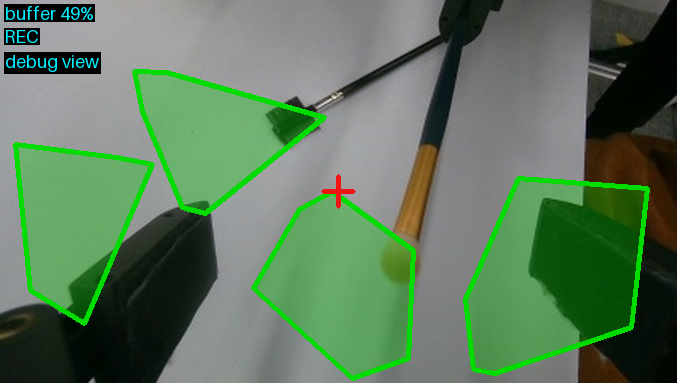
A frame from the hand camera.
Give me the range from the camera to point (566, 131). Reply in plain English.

From the viewpoint of this photo, point (566, 131) is 229mm away.

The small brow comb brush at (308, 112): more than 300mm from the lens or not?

No.

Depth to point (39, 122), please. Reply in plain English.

The depth of point (39, 122) is 194mm.

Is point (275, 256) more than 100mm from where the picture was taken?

Yes.

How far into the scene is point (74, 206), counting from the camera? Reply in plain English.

The z-distance from the camera to point (74, 206) is 178mm.

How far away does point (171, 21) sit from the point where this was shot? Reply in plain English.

From the lens, point (171, 21) is about 231mm away.

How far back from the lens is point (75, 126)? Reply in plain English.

The z-distance from the camera to point (75, 126) is 195mm.

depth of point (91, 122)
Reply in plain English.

Point (91, 122) is at a depth of 197mm.

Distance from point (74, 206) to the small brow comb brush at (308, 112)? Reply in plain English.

The 3D distance between the small brow comb brush at (308, 112) and point (74, 206) comes to 136mm.

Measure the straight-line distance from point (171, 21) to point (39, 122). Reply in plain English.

Measured point to point, point (171, 21) and point (39, 122) are 101mm apart.

